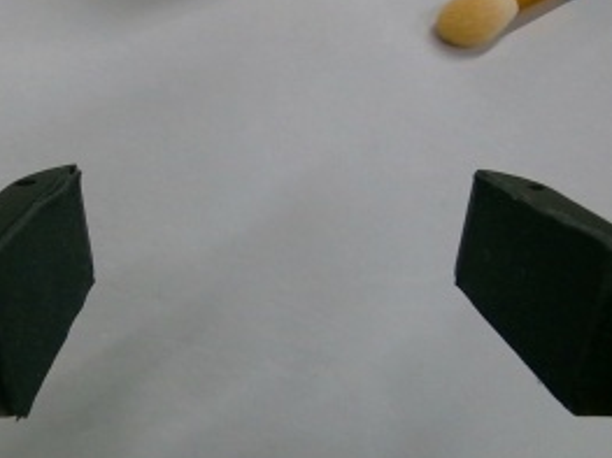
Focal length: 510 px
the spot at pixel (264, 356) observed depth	14.5 cm
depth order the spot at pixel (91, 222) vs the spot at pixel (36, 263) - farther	The spot at pixel (91, 222)
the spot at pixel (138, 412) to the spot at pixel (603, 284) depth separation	5.0 cm
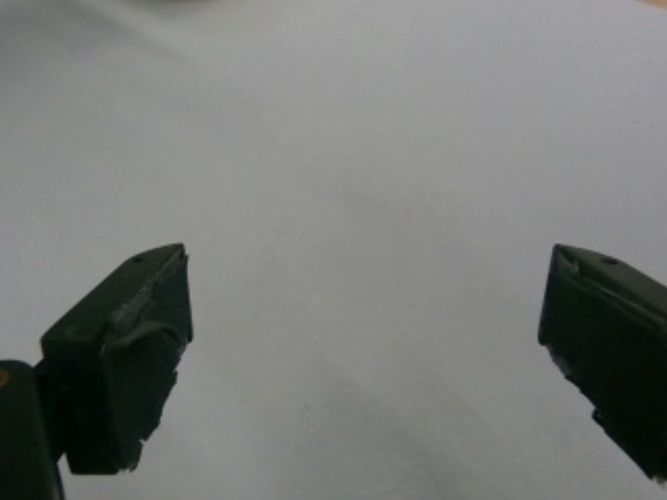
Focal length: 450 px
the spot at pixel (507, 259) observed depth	19.6 cm
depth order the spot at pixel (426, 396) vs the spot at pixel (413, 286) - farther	The spot at pixel (413, 286)
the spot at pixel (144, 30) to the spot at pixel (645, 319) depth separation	23.5 cm
